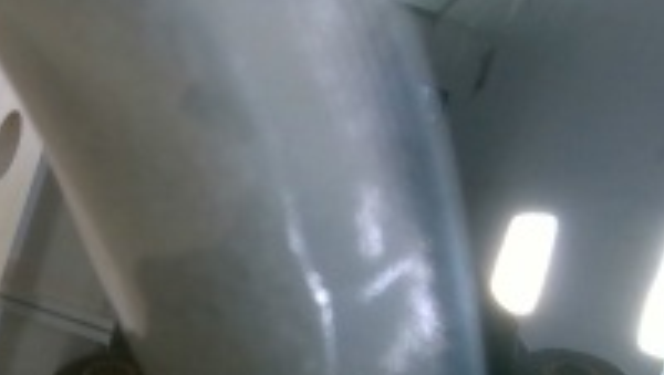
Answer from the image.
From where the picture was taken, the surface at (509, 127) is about 369.2 centimetres away.
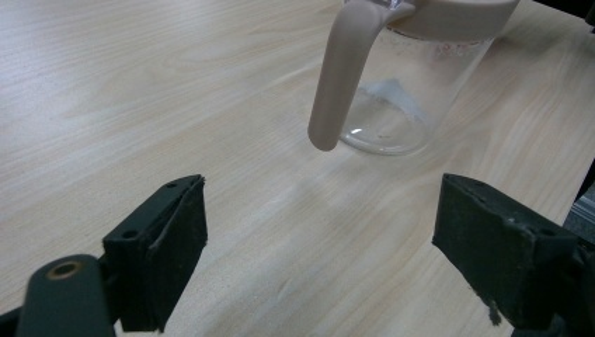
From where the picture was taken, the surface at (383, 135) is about 18.0 centimetres away.
